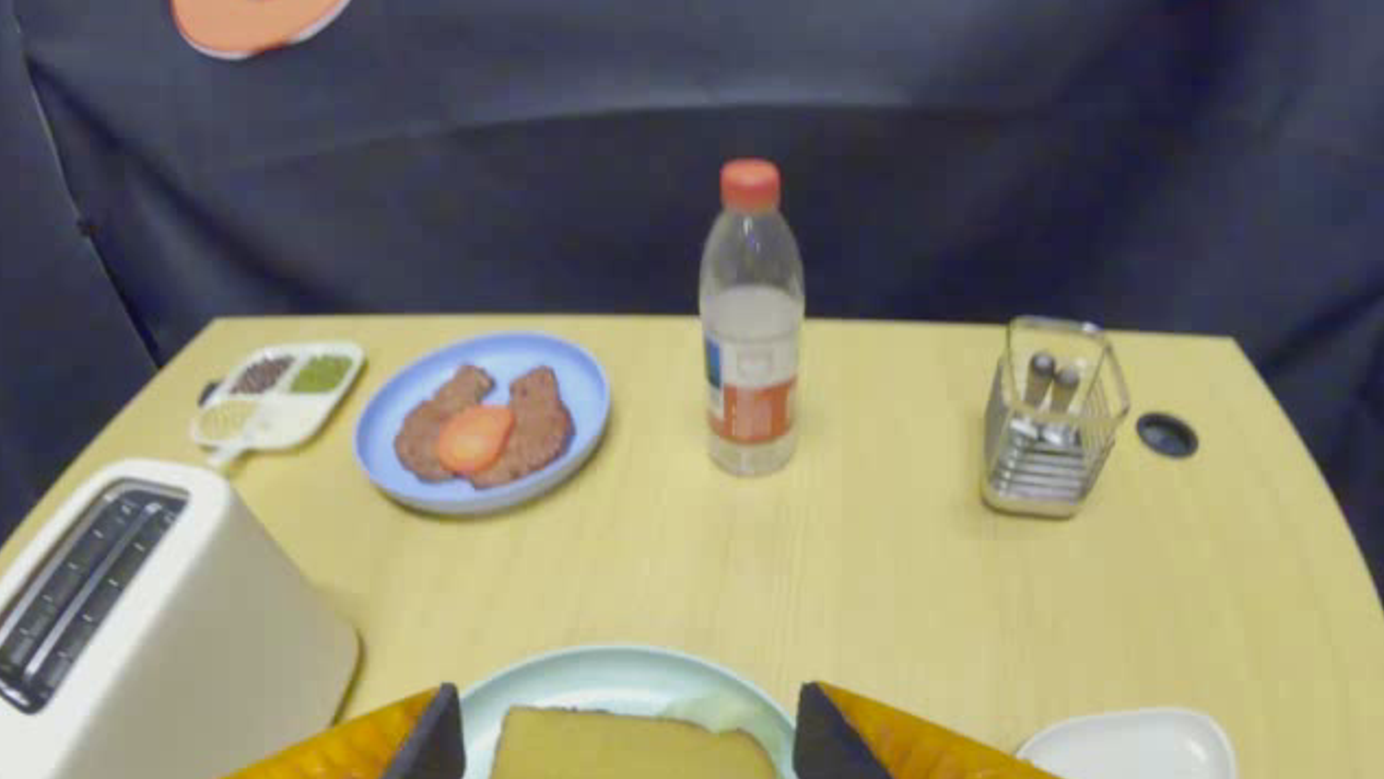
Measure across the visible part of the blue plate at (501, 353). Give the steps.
True span ≈ 20.4 cm
Edge pixels: (363, 465), (606, 384)
Span in pixels = √((606 − 363)² + (465 − 384)²) = 256 px
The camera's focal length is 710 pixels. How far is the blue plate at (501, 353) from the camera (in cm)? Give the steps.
Distance from the camera = focal length × true span / span in pixels = 710 × 20.4 / 256 = 56.6 cm
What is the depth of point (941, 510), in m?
0.439
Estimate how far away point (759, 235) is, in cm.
37.1
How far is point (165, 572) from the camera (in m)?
0.243
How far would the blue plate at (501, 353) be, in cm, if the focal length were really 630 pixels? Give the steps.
Distance from the camera = focal length × true span / span in pixels = 630 × 20.4 / 256 = 50.2 cm
